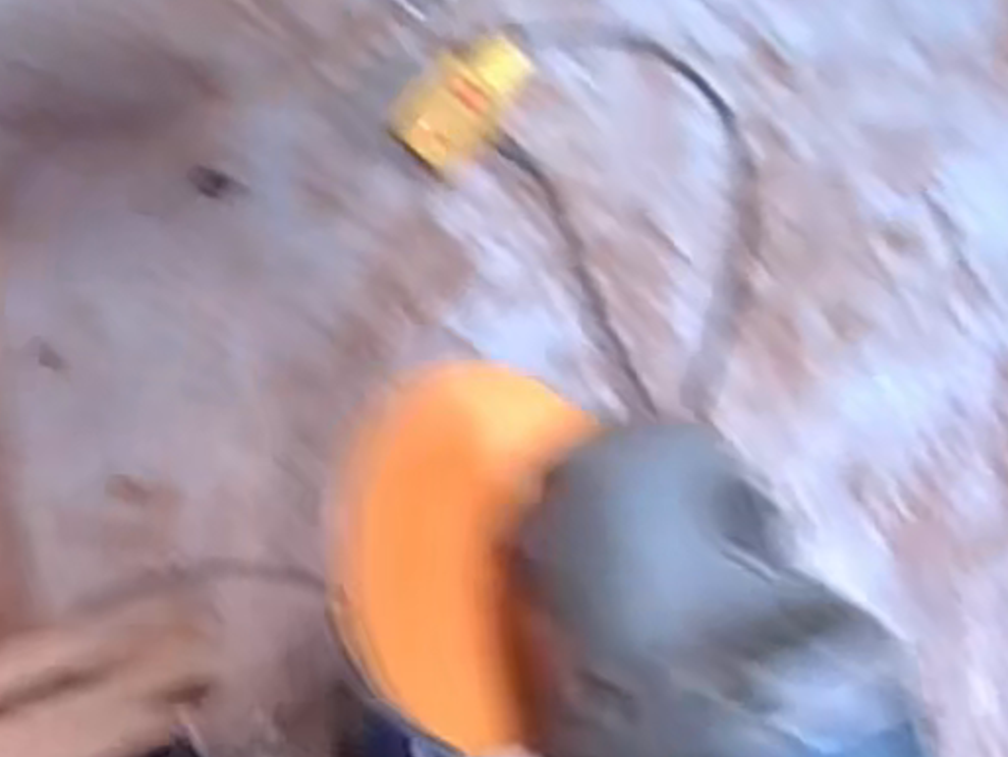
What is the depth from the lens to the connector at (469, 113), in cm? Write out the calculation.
Edge pixels: (409, 153), (519, 43)
Real size across the line of sight: about 13.1 cm
Apparent size = sqrt((519 - 409)^2 + (153 - 43)^2) = 156 px
Focal length: about 1370 px
Distance from the camera = focal length * real size / apparent size = 1370 * 13.1 / 156 = 115.0 cm
